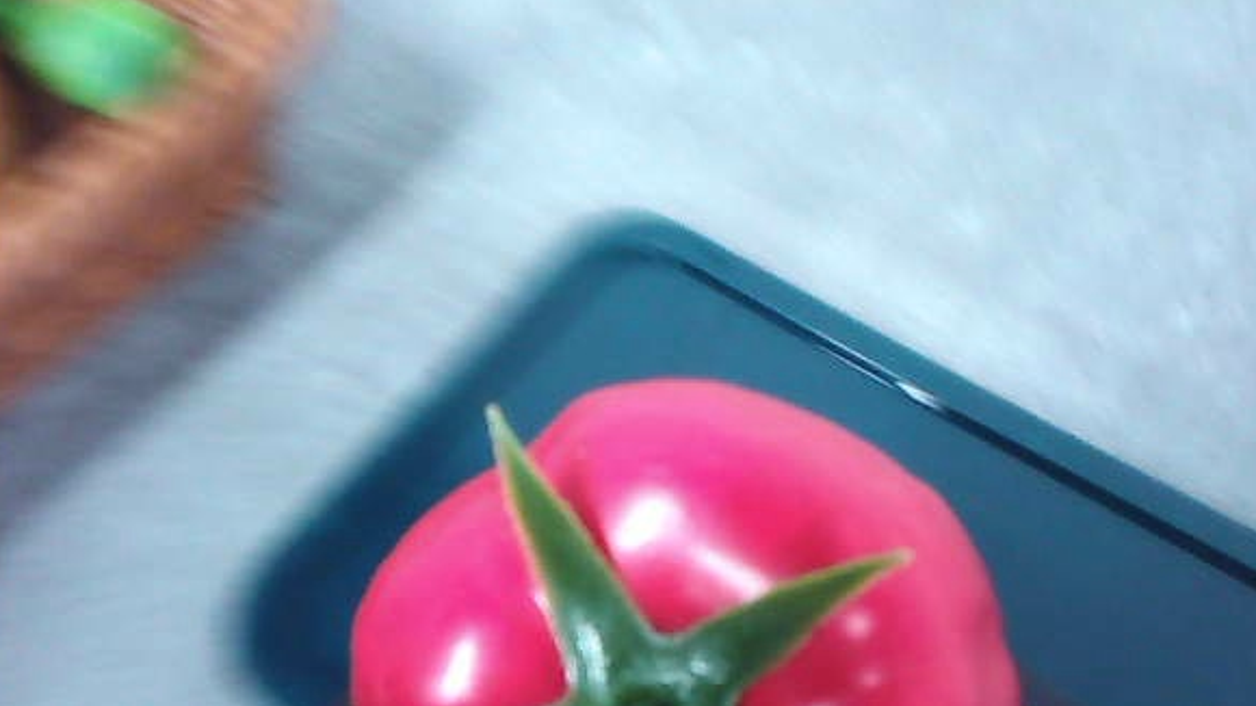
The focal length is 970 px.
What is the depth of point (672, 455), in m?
0.09
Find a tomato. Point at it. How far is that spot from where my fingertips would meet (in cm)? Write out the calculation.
Where the fingertips would meet: at (698, 673), depth ≈ 12.3 cm
Tomato: at (713, 494), depth ≈ 8.1 cm
Ahead = object depth − fingertip depth = 8.1 − 12.3 = -4.2 cm
Right of the fingertips ≈ 0.1 cm
Down from the fingertips ≈ -2.5 cm
Straight-line distance = √(ahead² + right² + down²) = √((-4.2)² + 0.1² + (-2.5)²) = 4.9 cm
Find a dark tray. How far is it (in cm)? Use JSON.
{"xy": [1185, 631], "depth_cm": 22.7}
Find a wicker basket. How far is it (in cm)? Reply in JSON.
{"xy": [113, 198], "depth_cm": 22.6}
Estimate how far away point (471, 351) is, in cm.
26.6
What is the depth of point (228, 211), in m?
0.28
